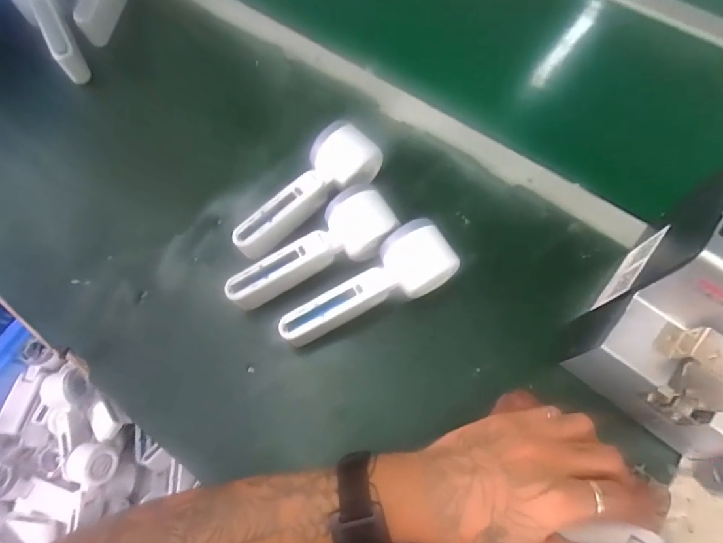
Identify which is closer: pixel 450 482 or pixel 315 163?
pixel 450 482

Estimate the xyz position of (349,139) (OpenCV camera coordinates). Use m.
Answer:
(-0.012, -0.128, 0.413)

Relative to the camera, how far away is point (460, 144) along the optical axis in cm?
45.8

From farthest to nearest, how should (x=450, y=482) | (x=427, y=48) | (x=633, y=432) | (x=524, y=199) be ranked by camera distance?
(x=427, y=48)
(x=524, y=199)
(x=633, y=432)
(x=450, y=482)

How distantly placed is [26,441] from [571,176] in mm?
1033

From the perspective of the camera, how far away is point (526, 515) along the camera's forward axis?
0.824 ft

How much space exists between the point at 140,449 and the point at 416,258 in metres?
0.567

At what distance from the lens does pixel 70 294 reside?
40.2 cm

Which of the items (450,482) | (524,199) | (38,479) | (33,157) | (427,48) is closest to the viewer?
(450,482)

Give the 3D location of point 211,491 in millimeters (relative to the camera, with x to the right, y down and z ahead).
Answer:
(-106, 155, 300)

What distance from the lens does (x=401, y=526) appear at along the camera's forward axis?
0.269 metres

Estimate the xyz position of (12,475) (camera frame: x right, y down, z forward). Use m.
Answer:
(-0.514, 0.301, 0.625)

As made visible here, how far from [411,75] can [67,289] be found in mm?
747

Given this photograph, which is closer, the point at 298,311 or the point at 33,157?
the point at 298,311

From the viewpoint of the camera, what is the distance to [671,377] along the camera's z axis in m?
0.301

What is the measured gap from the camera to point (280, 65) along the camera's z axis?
0.494m

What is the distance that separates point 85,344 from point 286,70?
35.8 cm

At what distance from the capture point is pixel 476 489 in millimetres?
266

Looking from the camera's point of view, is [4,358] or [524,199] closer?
[524,199]

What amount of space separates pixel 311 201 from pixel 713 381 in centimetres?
34.1

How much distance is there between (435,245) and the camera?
0.381 meters

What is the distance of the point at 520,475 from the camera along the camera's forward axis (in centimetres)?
25.9

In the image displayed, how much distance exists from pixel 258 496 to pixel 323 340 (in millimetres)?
140
